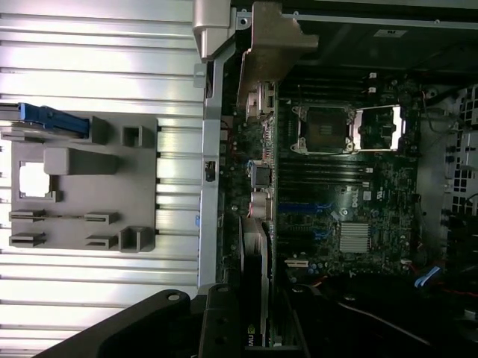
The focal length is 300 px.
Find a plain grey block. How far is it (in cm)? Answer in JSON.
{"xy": [60, 160], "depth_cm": 30.4}
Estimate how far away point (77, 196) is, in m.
0.445
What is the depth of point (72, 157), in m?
0.311
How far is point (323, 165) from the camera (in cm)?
43.3
